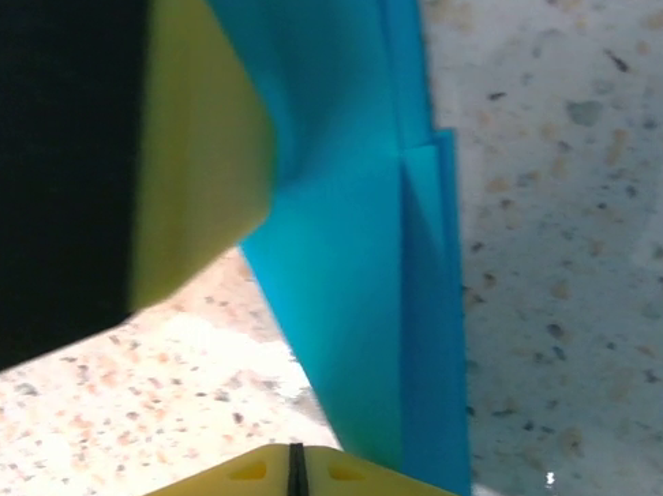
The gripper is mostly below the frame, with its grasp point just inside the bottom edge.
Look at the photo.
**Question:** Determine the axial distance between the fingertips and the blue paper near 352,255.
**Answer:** Roughly 0.016 metres.

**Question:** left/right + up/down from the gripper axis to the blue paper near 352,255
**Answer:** Right by 0.009 metres; up by 0.034 metres.

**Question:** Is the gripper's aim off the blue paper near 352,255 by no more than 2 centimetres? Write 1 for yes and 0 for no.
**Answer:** 0

